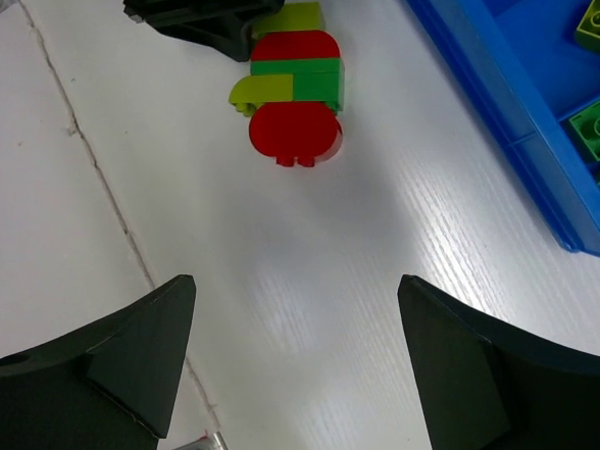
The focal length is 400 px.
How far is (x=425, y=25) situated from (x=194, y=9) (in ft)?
0.531

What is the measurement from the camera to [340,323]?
309mm

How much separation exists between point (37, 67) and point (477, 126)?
1.202ft

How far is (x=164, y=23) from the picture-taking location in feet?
0.772

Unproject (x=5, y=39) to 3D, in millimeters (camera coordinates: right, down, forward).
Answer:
(-260, -164, 353)

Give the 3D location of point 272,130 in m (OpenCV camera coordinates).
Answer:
(-0.019, -0.067, 0.285)

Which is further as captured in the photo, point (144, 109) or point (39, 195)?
point (39, 195)

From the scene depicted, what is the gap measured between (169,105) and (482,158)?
24.5 centimetres

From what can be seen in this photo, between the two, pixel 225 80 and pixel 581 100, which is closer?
pixel 581 100

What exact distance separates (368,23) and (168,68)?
16.2cm

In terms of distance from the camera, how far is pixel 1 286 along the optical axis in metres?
0.368

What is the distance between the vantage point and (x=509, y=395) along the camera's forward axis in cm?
7.3

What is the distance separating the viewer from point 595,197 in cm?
19.1

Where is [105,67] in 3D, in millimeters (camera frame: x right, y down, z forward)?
(-165, -133, 339)

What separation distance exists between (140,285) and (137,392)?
0.860 ft

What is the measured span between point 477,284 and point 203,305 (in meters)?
0.213

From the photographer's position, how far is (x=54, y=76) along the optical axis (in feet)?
1.139

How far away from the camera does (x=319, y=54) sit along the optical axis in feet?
0.893

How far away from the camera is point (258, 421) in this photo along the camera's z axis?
0.328m

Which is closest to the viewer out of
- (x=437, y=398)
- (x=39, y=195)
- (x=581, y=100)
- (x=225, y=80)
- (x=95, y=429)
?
(x=95, y=429)

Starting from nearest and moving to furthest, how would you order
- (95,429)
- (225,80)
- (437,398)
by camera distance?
1. (95,429)
2. (437,398)
3. (225,80)

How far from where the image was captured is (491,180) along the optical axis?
0.280 meters
